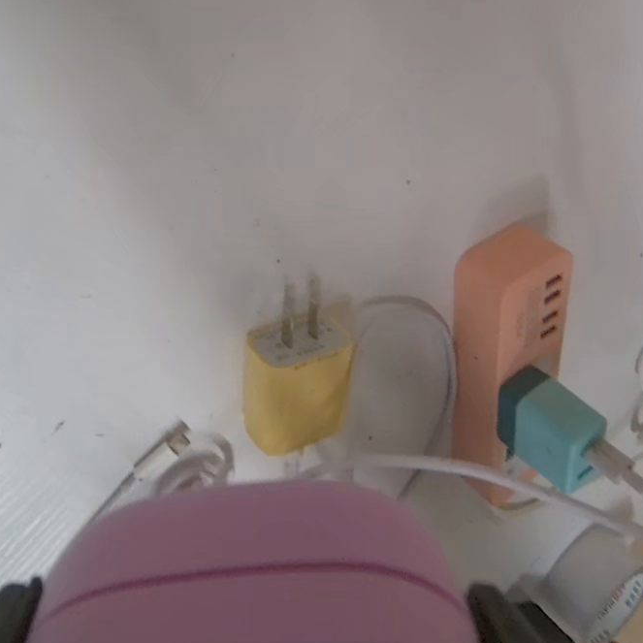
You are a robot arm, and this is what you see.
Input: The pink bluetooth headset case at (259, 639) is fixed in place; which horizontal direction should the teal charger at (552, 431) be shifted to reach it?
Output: left
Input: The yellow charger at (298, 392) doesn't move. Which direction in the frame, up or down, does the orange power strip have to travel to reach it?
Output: down
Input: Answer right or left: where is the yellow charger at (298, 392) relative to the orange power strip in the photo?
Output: left
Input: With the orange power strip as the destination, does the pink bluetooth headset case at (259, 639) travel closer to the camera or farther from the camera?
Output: farther
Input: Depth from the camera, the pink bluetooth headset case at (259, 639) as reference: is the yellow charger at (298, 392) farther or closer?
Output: farther
